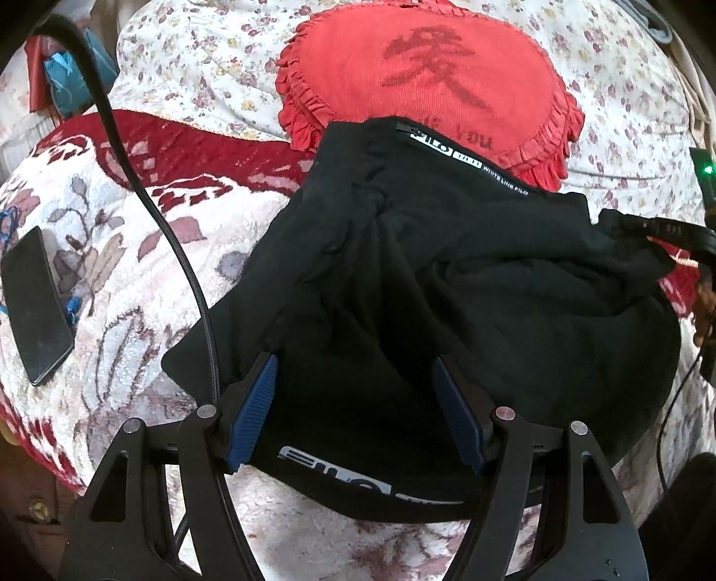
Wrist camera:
How far away does the crumpled black pants at (470, 286) sit from the point where this was shot in cm? Say it as you would aloud.
Answer:
fifteen centimetres
Tell me the distance from the viewpoint to the red ruffled cushion at (425, 81). In cm, please. Say it as you would aloud.
Answer:
twenty-two centimetres
Please report the distance between the lens and the spot at (425, 416). In cm, please. Say it as you would aloud.
Answer:
ten centimetres
What's the distance to the red-and-cream floral blanket at (134, 286) from the camera position in cm? Say it as you would aloud.
Answer:
seventeen centimetres
ok so the spot at (461, 85) and the spot at (380, 292), which one is further away from the camera in this shot
Answer:
the spot at (461, 85)
Would you say the spot at (381, 231) is behind the spot at (228, 219), depth-wise, from the camera's view? (Y/N)
Answer:
N
